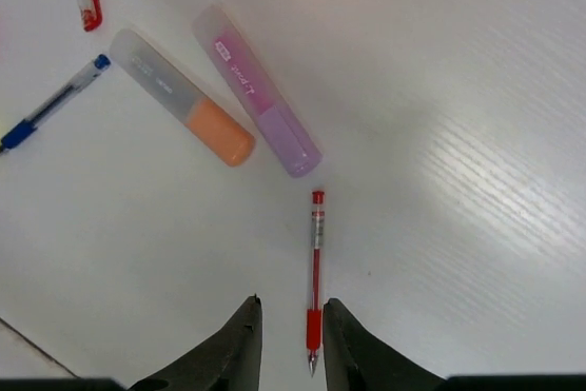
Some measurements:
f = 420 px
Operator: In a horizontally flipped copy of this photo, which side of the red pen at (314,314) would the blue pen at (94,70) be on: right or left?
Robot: right
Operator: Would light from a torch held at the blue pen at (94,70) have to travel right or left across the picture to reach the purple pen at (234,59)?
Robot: right
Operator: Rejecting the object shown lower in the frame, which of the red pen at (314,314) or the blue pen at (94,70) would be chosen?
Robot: the blue pen
